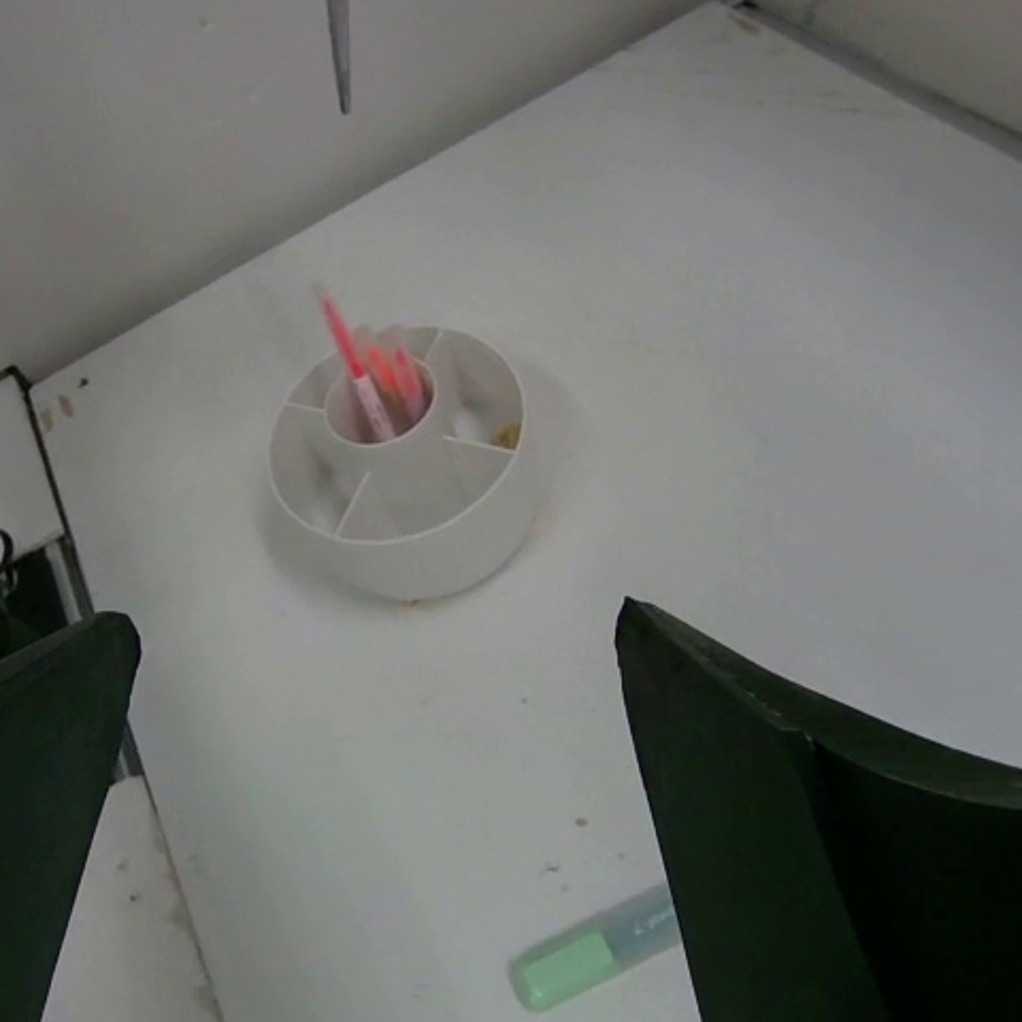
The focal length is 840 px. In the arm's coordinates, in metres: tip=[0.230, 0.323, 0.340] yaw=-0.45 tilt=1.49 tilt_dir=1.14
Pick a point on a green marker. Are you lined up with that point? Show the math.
Green marker: pixel (635, 931)
Where the gripper would land if it went straight down: (558, 923)
Gap right in the picture ≈ 0.035 m
Gap up in the picture ≈ -0.006 m
Picture right, in the arm's axes = (cos(yaw), sin(yaw)) = (cos(-0.45), sin(-0.45)) = (0.900, -0.435)
Picture up, in the arm's axes = (-sin(yaw), cos(yaw)) = (0.435, 0.900)
Move = gap right × picture right + gap up × picture up = 0.035 × (0.900, -0.435) + (-0.006) × (0.435, 0.900) = (0.029, -0.021) m
Goal = tip + move = (0.230, 0.323) + (0.029, -0.021) = (0.259, 0.302) m
Length of the move = √(0.029² + (-0.021)²) = 0.036 m
Lined up (within 0.02 m)? 0.036 ≥ 0.02, so no
